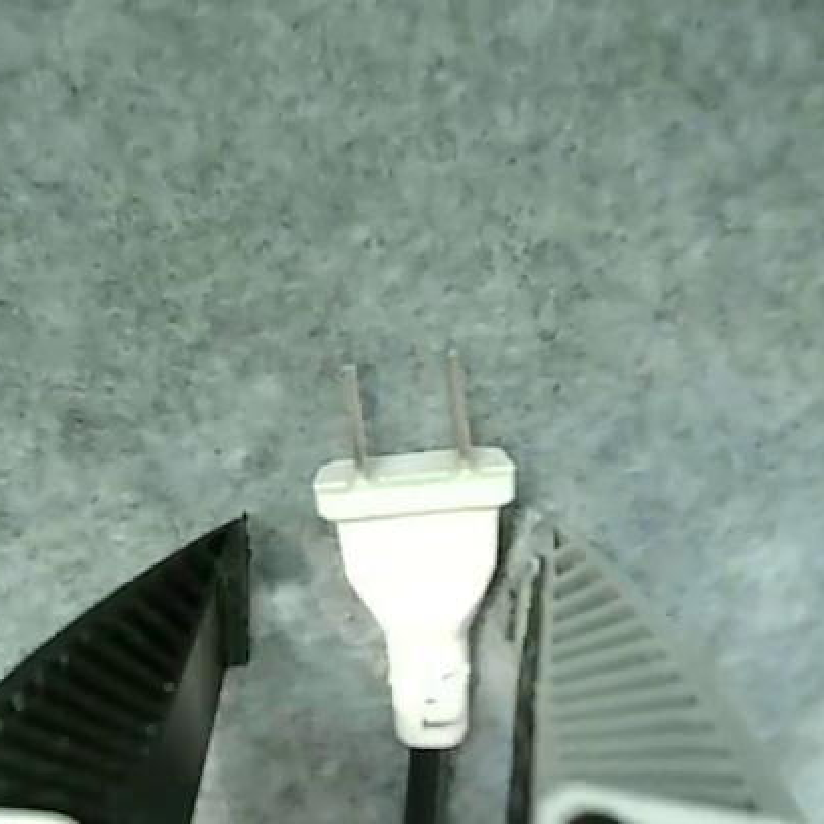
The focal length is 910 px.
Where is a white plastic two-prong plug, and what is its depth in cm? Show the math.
Position in the image: (419, 516)
Edges: (337, 533), (496, 564)
Apparent span = sqrt((496 - 337)^2 + (564 - 533)^2) = 162 px
True span: about 2.0 cm
Depth = focal length * true span / apparent span = 910 * 2.0 / 162 = 11.2 cm
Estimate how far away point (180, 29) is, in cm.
10.3
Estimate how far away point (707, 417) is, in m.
0.110
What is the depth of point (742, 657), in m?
0.117
